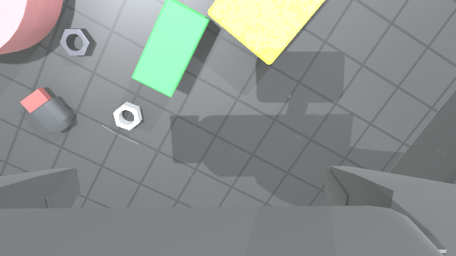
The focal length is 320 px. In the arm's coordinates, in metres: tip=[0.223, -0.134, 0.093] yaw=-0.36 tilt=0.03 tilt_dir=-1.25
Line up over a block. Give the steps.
Block: pixel (170, 47)
Spot straight below the gripper: (211, 90)
Error right in the image ≈ -0.026 m
Error up in the image ≈ 0.040 m
Image right, in the arm's axes = (cos(yaw), sin(yaw)) = (cos(-0.36), sin(-0.36)) = (0.936, -0.352)
Image up, in the arm's axes = (-sin(yaw), cos(yaw)) = (0.352, 0.936)
Move = error right * image right + error up * image up = -0.026 * (0.936, -0.352) + 0.040 * (0.352, 0.936) = (-0.010, 0.047) m
Goal = tip + move = (0.223, -0.134) + (-0.010, 0.047) = (0.213, -0.087) m
Distance to move = sqrt((-0.010)^2 + 0.047^2) = 0.048 m
Lined up before the move (within 0.02 m)? 0.048 >= 0.02, so no
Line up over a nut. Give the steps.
Nut: pixel (126, 123)
Spot straight below the gripper: (211, 90)
Error right in the image ≈ -0.071 m
Error up in the image ≈ -0.026 m
Image right, in the arm's axes = (cos(yaw), sin(yaw)) = (cos(-0.36), sin(-0.36)) = (0.936, -0.352)
Image up, in the arm's axes = (-sin(yaw), cos(yaw)) = (0.352, 0.936)
Move = error right * image right + error up * image up = -0.071 * (0.936, -0.352) + (-0.026) * (0.352, 0.936) = (-0.076, 0.001) m
Goal = tip + move = (0.223, -0.134) + (-0.076, 0.001) = (0.147, -0.133) m
Distance to move = sqrt((-0.076)^2 + 0.001^2) = 0.076 m
Lined up before the move (within 0.02 m)? 0.076 >= 0.02, so no
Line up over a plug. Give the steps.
Plug: pixel (47, 112)
Spot straight below the gripper: (211, 90)
Error right in the image ≈ -0.130 m
Error up in the image ≈ -0.013 m
Image right, in the arm's axes = (cos(yaw), sin(yaw)) = (cos(-0.36), sin(-0.36)) = (0.936, -0.352)
Image up, in the arm's axes = (-sin(yaw), cos(yaw)) = (0.352, 0.936)
Move = error right * image right + error up * image up = -0.130 * (0.936, -0.352) + (-0.013) * (0.352, 0.936) = (-0.126, 0.034) m
Goal = tip + move = (0.223, -0.134) + (-0.126, 0.034) = (0.097, -0.100) m
Distance to move = sqrt((-0.126)^2 + 0.034^2) = 0.131 m
Lined up before the move (within 0.02 m)? 0.131 >= 0.02, so no
